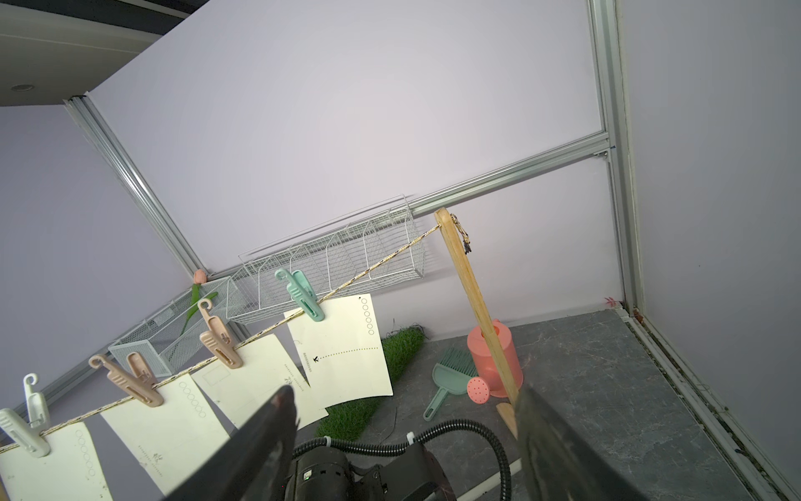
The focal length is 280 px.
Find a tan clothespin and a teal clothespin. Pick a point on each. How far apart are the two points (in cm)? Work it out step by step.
Tan clothespin: pixel (137, 385), depth: about 28.5 cm
Teal clothespin: pixel (298, 287), depth: about 29.3 cm
Offset across the image: about 18.6 cm
Depth offset = 29.3 - 28.5 = 0.8 cm
Distance = sqrt(offset across the image^2 + depth offset^2) = sqrt(18.6^2 + 0.8^2) = 18.6 cm
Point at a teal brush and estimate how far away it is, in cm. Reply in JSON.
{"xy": [454, 371], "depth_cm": 71.2}
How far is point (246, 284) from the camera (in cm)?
90.1
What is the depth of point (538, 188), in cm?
62.2
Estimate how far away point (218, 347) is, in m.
0.288
